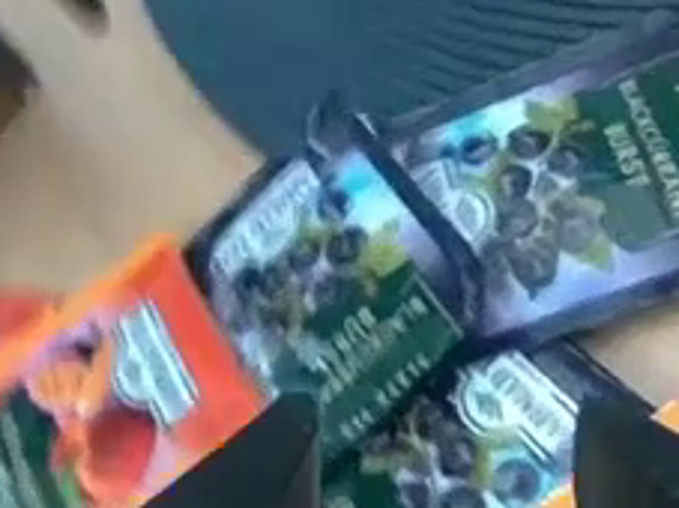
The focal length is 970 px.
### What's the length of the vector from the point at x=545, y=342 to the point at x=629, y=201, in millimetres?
Approximately 34 mm.

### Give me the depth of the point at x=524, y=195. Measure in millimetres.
Estimated at 207 mm.

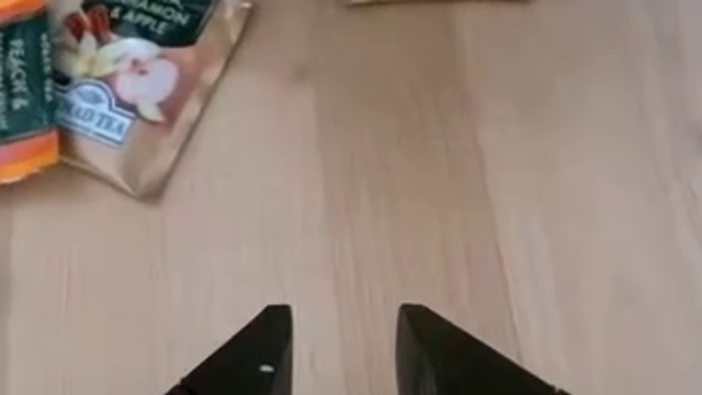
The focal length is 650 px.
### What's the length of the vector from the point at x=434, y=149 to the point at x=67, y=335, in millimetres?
Approximately 119 mm.

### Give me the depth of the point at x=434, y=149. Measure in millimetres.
Estimated at 197 mm.

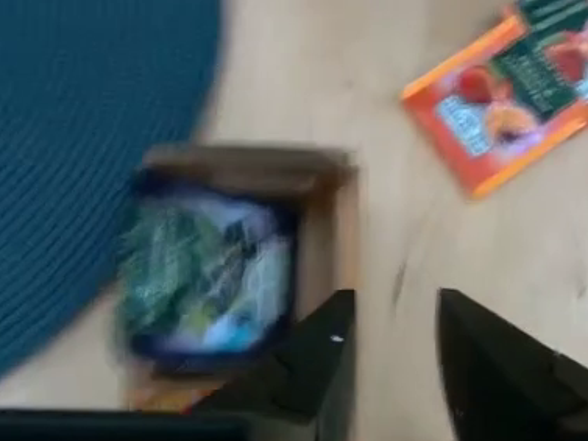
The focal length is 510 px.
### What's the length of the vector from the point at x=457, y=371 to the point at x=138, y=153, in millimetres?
Approximately 190 mm.

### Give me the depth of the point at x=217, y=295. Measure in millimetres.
Estimated at 189 mm.

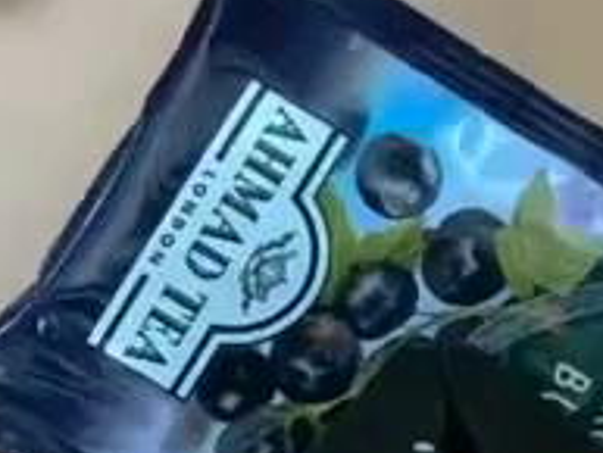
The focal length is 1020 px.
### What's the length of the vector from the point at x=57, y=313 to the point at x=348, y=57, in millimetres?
Approximately 37 mm.

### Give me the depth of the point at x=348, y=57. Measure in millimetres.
Estimated at 100 mm.

